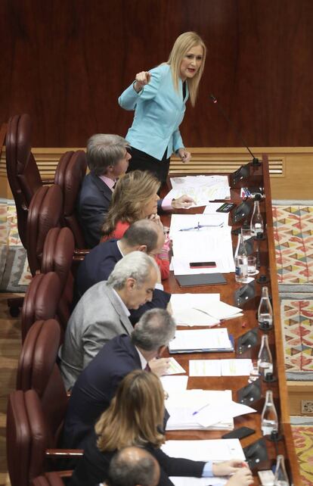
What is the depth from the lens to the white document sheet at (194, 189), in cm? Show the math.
Edge pixels: (167, 194), (230, 193)
True size across the view ~ 36.3 cm
Apparent size = sqrt((230 - 167)**2 + (194 - 193)**2) = 63 px
Focal length ~ 1800 px
Depth = focal length * true size / apparent size = 1800 * 36.3 / 63 = 1037.1 cm
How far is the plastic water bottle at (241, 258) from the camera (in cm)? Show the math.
Edge pixels: (241, 233), (241, 282)
True size across the view ~ 22.5 cm
Apparent size = 282 - 233 = 49 px
Depth = focal length * true size / apparent size = 1800 * 22.5 / 49 = 826.5 cm
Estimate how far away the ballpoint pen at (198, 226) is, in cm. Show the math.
Edge pixels: (180, 228), (223, 223)
True size across the view ~ 23.0 cm
Apparent size = sqrt((223 - 180)**2 + (228 - 223)**2) = 43 px
Depth = focal length * true size / apparent size = 1800 * 23.0 / 43 = 962.8 cm
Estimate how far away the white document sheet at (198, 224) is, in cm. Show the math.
Edge pixels: (170, 226), (228, 224)
True size across the view ~ 31.0 cm
Apparent size = sqrt((228 - 170)**2 + (226 - 224)**2) = 58 px
Depth = focal length * true size / apparent size = 1800 * 31.0 / 58 = 962.1 cm
